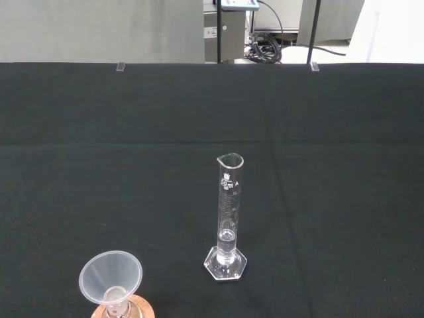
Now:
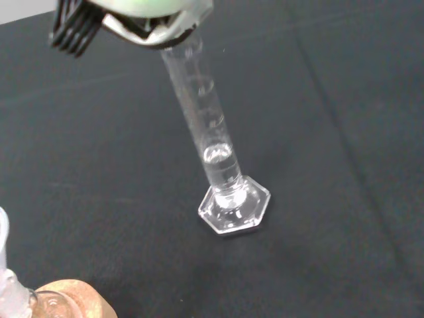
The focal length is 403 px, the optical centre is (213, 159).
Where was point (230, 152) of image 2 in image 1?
[234, 237]
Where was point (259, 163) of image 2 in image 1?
[241, 238]
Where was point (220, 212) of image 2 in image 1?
[217, 266]
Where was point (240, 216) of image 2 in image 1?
[229, 271]
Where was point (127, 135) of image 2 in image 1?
[154, 198]
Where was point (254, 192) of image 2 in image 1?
[238, 258]
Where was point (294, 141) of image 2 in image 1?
[263, 228]
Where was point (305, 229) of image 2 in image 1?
[265, 286]
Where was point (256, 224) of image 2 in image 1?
[238, 277]
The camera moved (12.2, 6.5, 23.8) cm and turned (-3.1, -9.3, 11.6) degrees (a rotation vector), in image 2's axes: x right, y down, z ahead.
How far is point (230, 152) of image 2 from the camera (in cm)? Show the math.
Match in image 1: (234, 237)
Lens distortion: small
Corrected for the turn = (234, 237) rotated by (3.1, 9.3, -11.6) degrees = (313, 204)
Disparity in x = 313 − 230 = 83 px
Pixels from centre = 313 − 213 = 100 px
Depth = (focal length × move right − pixels from centre × move ahead) ÷ disparity = (403 × 12.2 − 100 × 23.8) ÷ 83 = (4916.6 − 2380) ÷ 83 = 2536.6 ÷ 83 = 30.6 cm
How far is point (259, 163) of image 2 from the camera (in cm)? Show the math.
Match in image 1: (241, 238)
Lens distortion: small
Corrected for the turn = (241, 238) rotated by (3.1, 9.3, -11.6) degrees = (321, 203)
Disparity in x = 321 − 259 = 62 px
Pixels from centre = 321 − 213 = 108 px
Depth = (focal length × move right − pixels from centre × move ahead) ÷ disparity = (403 × 12.2 − 108 × 23.8) ÷ 62 = (4916.6 − 2570.4) ÷ 62 = 2346.2 ÷ 62 = 37.8 cm
